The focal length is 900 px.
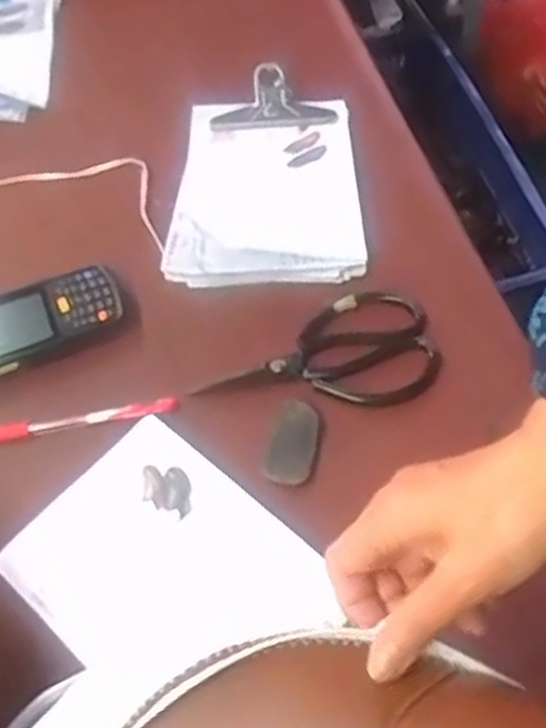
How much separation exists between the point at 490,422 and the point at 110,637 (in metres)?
0.310

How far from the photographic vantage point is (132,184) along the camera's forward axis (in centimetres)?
85.7

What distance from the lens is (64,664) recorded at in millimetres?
569

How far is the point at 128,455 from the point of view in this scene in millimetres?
673

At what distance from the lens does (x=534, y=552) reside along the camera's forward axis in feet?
1.317

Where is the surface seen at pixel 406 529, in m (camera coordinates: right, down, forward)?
(0.062, 0.076, 0.423)

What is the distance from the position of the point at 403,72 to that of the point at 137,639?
1.396m

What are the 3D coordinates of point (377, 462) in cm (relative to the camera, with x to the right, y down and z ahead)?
(8.0, 7.4, 69.3)

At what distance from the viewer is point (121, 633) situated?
0.615m

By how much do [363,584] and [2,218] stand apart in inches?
21.58

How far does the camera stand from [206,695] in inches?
16.76

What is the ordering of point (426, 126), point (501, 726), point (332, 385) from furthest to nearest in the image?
point (426, 126)
point (332, 385)
point (501, 726)

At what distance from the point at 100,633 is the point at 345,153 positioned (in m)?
0.468

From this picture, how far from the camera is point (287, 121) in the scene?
0.855 metres

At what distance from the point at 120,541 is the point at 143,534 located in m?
0.017

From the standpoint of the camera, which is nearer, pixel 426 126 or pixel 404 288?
pixel 404 288

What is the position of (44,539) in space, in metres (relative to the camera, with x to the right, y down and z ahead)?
(-0.157, 0.119, 0.645)

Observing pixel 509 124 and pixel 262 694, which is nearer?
pixel 262 694

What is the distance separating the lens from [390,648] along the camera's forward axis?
0.430 metres

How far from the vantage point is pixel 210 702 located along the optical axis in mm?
424

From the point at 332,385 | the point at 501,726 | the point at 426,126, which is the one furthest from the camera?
the point at 426,126

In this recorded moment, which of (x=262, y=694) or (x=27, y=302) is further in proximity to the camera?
(x=27, y=302)

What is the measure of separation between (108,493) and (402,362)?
9.34 inches
